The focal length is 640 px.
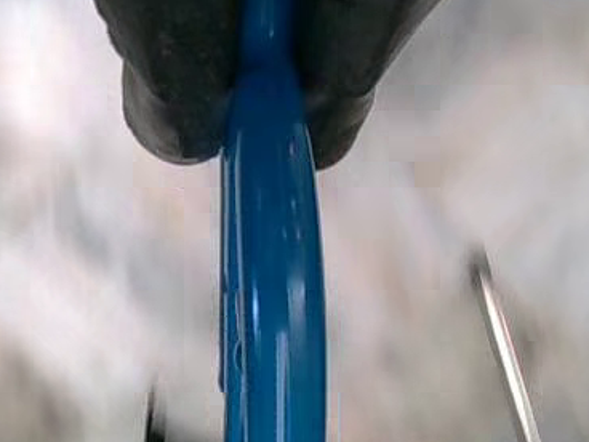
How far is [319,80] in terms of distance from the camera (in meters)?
0.073

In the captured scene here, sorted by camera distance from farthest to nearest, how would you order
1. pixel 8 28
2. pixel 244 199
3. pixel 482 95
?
1. pixel 482 95
2. pixel 8 28
3. pixel 244 199

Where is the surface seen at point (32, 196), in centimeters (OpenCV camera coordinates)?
(-32.7, -3.1, 77.9)

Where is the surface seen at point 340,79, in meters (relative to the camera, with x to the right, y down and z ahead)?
(0.005, -0.016, 0.074)

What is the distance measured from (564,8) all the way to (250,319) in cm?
86.9

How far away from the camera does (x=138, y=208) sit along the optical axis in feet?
2.673

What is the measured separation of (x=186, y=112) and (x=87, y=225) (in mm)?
777

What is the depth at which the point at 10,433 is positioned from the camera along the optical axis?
0.957 m

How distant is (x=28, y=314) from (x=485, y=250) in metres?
0.648

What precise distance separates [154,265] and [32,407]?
0.305 meters

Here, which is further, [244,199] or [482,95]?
[482,95]

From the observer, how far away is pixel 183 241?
33.49 inches

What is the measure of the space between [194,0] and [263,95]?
0.46 inches

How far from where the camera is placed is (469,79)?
0.833m

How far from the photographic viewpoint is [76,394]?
94.4 cm

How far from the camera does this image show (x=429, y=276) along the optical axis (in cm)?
95.5

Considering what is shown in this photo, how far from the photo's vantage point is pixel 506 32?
2.680 ft

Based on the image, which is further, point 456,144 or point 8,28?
point 456,144

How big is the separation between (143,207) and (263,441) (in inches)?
30.39

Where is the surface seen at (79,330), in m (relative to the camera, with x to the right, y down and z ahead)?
(-0.301, 0.153, 0.889)

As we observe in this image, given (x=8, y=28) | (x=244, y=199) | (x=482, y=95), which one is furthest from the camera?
(x=482, y=95)

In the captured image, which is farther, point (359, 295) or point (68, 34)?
point (359, 295)

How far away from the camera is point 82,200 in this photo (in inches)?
31.29
